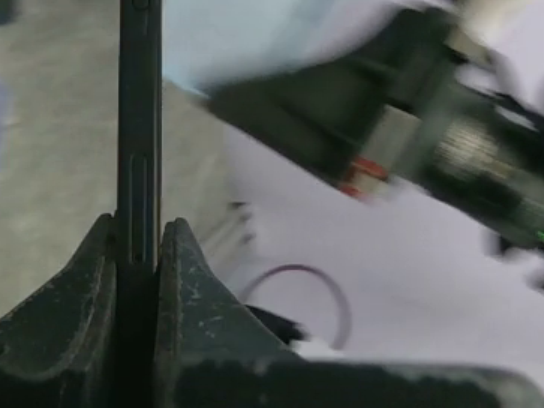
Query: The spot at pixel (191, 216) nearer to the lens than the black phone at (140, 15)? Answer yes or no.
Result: No.
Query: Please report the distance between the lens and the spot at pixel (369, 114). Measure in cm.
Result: 32.3cm.
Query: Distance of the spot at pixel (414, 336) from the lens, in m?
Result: 0.849m.
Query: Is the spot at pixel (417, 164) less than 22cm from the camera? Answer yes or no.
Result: No.
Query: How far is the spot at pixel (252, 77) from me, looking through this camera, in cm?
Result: 32.1cm.
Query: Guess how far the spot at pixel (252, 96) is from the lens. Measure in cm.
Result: 32.2cm.
